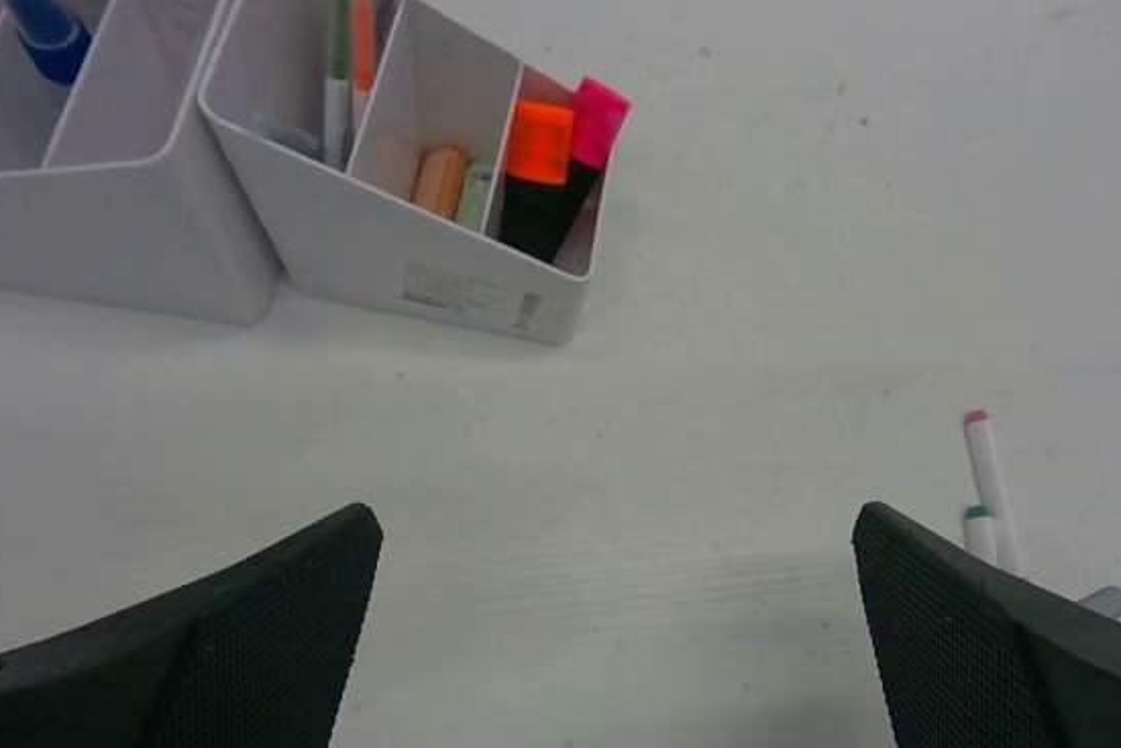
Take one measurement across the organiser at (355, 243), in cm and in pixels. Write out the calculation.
Actual size ~ 14.2 cm
Edge pixels: (325, 299), (479, 37)
Size in pixels = sqrt((479 - 325)**2 + (299 - 37)**2) = 304 px
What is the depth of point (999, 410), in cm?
44.9
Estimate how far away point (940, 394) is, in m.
0.445
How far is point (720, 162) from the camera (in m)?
0.467
